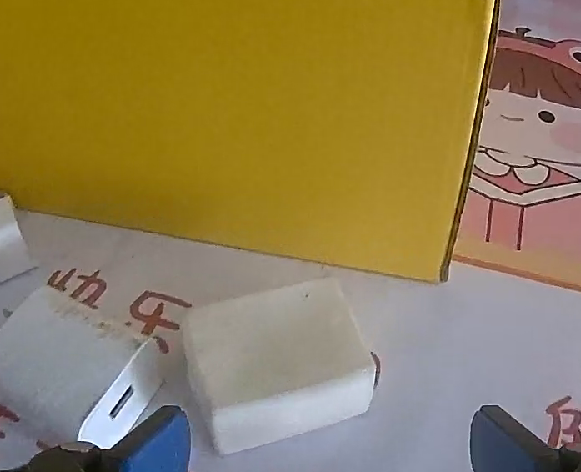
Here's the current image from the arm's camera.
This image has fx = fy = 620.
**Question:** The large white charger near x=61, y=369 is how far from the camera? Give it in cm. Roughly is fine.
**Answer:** 18 centimeters.

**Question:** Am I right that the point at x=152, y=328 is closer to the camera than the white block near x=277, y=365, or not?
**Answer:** No.

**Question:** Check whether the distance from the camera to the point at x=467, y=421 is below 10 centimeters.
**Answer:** No.

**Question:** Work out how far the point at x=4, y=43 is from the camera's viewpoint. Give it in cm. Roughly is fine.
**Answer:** 20 centimeters.

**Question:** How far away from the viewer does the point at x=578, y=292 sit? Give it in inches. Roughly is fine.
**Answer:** 9 inches.

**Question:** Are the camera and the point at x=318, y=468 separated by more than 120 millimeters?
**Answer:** Yes.

